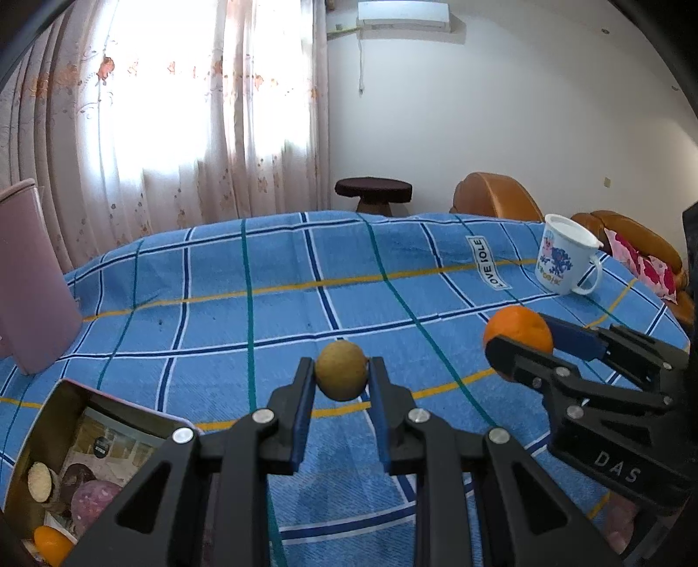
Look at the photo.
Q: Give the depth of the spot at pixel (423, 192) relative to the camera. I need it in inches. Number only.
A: 86.8
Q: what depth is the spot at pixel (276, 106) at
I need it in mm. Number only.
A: 1407
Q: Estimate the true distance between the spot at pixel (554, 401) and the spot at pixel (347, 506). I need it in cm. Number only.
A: 11.7
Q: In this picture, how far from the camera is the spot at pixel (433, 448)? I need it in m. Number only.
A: 0.063
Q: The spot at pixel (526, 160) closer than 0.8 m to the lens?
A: Nope.
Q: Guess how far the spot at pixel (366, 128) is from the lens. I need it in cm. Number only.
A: 205.2
